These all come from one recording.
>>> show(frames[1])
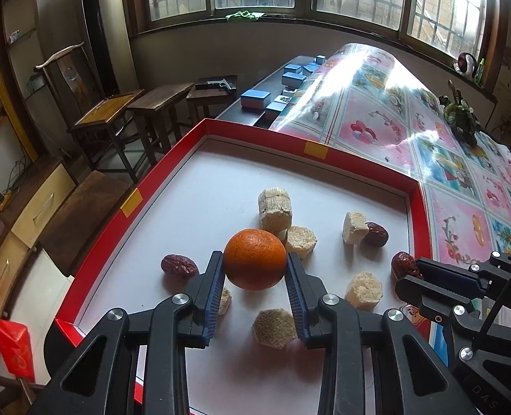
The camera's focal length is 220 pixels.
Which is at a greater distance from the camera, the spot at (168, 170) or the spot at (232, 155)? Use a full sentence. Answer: Of the spot at (168, 170) and the spot at (232, 155), the more remote from the camera is the spot at (232, 155).
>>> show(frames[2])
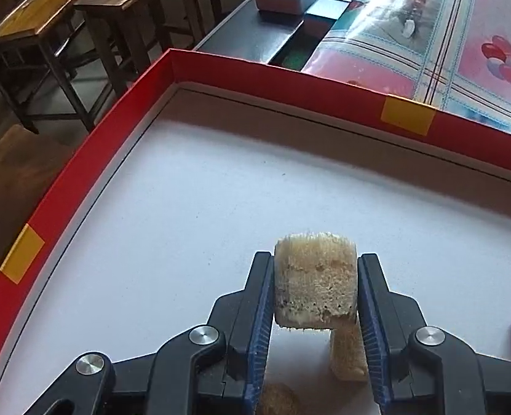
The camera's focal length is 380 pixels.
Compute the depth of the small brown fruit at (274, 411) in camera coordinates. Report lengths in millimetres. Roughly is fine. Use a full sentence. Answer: In this image, the depth of the small brown fruit at (274, 411) is roughly 107 mm.
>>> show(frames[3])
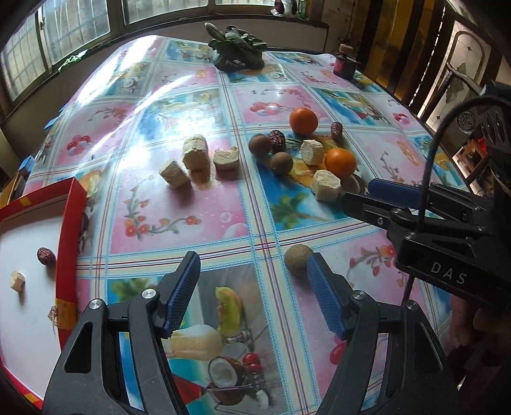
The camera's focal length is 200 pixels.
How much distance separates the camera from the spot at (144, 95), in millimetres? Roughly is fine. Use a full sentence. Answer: The z-distance from the camera to the spot at (144, 95) is 278 mm.
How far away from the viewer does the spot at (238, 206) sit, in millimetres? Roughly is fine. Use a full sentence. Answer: The spot at (238, 206) sits 171 mm from the camera.
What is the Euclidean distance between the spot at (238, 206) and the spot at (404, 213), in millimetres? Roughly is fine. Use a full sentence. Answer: The actual distance between the spot at (238, 206) and the spot at (404, 213) is close to 130 mm.
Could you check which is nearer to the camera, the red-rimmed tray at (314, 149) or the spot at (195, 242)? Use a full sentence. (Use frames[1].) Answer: Comparing the red-rimmed tray at (314, 149) with the spot at (195, 242), the nearer to the camera is the spot at (195, 242).
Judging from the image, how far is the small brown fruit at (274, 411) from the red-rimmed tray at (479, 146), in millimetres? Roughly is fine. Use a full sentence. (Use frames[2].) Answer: distance from the small brown fruit at (274, 411) to the red-rimmed tray at (479, 146) is roughly 148 mm
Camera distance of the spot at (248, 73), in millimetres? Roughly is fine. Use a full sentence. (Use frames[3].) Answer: The spot at (248, 73) is at a depth of 339 mm.
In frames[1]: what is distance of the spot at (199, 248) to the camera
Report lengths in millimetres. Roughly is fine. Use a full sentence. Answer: Measured from the camera, the spot at (199, 248) is 173 mm away.
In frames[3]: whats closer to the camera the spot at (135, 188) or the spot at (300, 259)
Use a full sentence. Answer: Between the spot at (135, 188) and the spot at (300, 259), the lens is nearest to the spot at (300, 259).
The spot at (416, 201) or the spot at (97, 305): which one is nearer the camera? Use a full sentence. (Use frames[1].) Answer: Looking at the spot at (416, 201) and the spot at (97, 305), the camera sits closer to the spot at (97, 305).
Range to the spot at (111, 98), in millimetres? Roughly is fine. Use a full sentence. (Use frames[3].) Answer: The spot at (111, 98) sits 245 mm from the camera.
